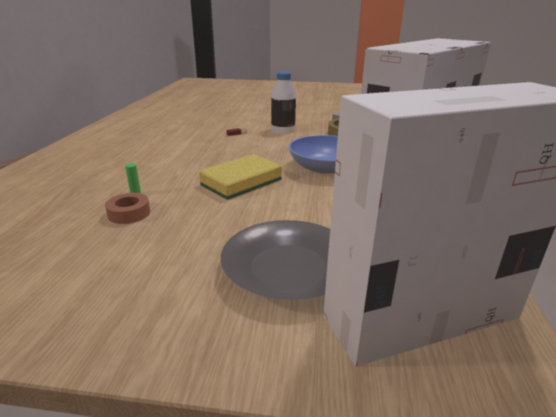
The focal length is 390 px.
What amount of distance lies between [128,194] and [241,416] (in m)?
0.371

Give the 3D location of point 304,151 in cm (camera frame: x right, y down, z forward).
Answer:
(4.9, -10.7, 73.1)

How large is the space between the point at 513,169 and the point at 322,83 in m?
1.205

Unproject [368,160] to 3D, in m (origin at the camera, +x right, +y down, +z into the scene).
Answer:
(0.058, -0.031, 0.254)

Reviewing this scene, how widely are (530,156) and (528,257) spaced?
0.101 metres

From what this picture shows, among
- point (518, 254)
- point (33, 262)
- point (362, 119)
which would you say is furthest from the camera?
point (33, 262)

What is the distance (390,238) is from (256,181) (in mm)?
368

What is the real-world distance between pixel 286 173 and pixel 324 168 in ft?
0.232

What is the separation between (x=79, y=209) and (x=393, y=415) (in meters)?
0.479

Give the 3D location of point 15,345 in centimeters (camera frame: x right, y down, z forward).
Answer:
(-22.6, 11.8, 33.8)

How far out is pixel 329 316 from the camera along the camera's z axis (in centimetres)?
35.8

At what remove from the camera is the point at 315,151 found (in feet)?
2.431

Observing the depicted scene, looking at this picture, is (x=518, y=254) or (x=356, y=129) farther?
(x=518, y=254)

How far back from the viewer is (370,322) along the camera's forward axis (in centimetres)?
30.0

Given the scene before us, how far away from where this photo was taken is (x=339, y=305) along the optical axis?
332mm

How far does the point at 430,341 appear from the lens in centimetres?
33.9

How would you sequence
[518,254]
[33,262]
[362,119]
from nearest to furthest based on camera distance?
1. [362,119]
2. [518,254]
3. [33,262]

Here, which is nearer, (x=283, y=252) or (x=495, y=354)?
(x=495, y=354)

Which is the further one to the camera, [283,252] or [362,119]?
[283,252]

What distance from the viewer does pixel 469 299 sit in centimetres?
33.0

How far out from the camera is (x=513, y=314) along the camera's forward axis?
0.364m

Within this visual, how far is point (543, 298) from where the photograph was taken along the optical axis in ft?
5.139

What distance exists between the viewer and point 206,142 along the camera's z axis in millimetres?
818
